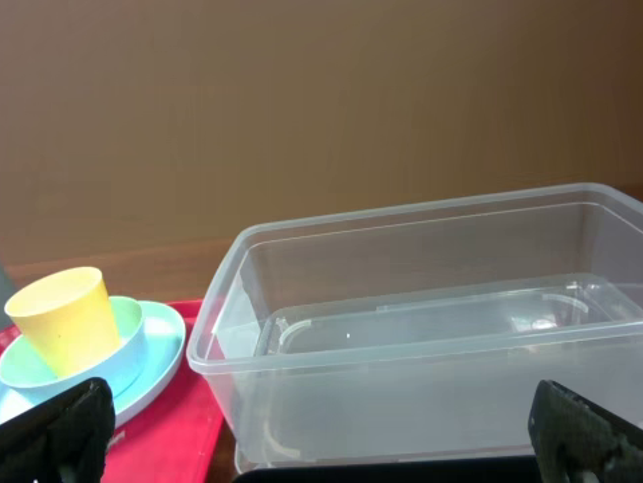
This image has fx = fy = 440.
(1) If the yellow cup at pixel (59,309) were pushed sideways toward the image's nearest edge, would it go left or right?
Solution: left
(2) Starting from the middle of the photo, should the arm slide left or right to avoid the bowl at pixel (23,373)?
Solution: right
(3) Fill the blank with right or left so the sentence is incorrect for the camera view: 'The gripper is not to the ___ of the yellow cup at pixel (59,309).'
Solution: right
